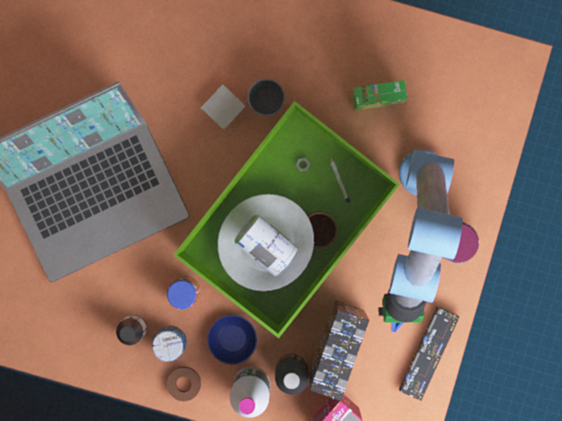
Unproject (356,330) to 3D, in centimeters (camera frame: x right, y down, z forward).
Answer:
(14.4, 22.8, 290.8)

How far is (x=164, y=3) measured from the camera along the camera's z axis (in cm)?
312.0

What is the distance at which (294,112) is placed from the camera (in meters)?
3.12

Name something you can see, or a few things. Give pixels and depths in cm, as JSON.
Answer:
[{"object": "bottle", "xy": [291, 374], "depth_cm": 296.9}, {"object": "jar", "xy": [169, 343], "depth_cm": 303.8}]

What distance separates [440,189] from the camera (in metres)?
2.73

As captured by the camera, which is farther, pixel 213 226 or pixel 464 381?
pixel 464 381

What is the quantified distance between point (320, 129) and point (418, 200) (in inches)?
17.94

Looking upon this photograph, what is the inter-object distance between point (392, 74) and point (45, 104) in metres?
0.71

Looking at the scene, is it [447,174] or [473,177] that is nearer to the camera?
[447,174]

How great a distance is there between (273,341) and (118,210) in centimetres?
41.7

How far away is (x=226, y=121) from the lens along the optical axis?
3091mm

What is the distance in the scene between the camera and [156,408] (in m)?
3.14

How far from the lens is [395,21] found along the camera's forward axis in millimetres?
3117

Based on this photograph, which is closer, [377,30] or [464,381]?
[377,30]

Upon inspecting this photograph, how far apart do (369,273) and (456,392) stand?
832 mm

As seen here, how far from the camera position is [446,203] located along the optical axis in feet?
8.80

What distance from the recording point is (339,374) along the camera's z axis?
2910 millimetres

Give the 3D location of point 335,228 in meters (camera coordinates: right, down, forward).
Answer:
(0.110, 0.037, 3.112)
